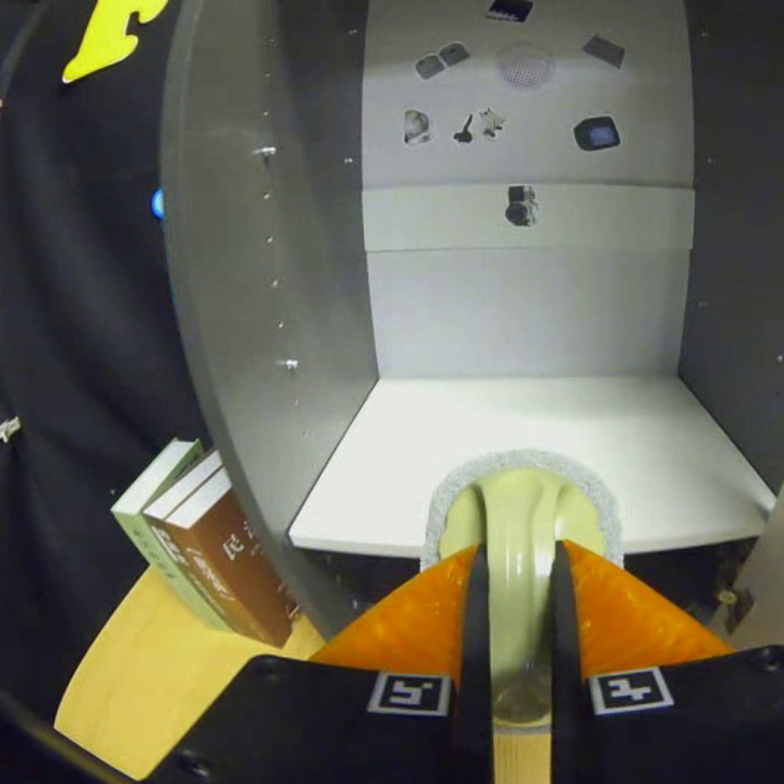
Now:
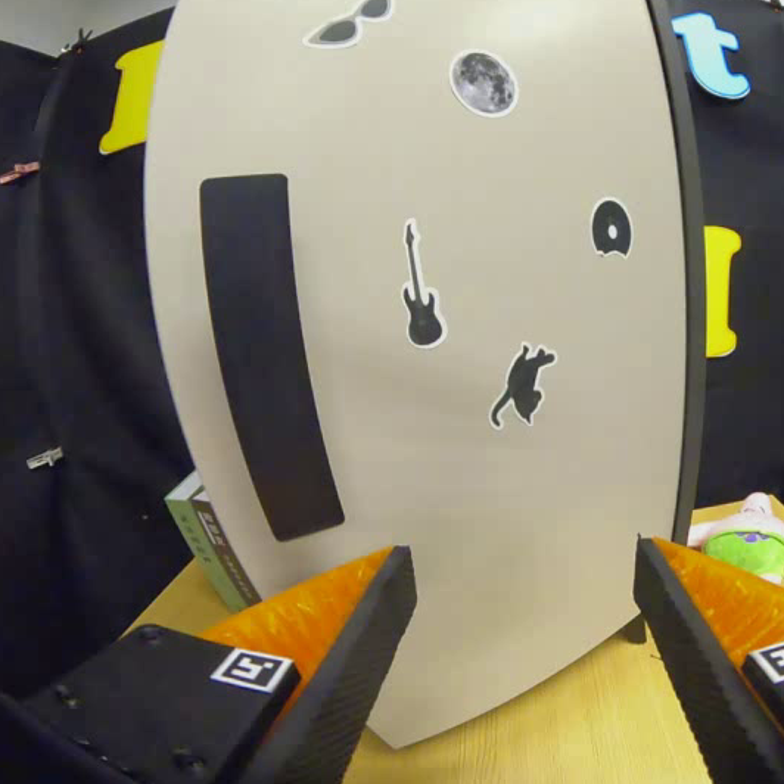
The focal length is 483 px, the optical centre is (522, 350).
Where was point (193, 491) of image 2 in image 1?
[144, 502]
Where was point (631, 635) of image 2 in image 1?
hidden
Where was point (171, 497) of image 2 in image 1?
[120, 507]
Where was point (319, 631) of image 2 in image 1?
on the gripper
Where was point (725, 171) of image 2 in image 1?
out of view
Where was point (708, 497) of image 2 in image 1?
hidden
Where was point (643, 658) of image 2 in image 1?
hidden
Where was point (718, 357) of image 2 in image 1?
hidden
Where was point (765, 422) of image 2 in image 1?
out of view
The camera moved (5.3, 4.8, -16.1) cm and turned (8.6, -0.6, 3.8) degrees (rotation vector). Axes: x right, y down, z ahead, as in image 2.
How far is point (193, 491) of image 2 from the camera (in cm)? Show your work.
In image 1: (144, 502)
Lens distortion: too large to triangulate
Depth by eye ≈ 49.1 cm
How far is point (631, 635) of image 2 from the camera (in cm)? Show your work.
In image 1: hidden, so can't triangulate
Depth by eye ≈ 50.3 cm
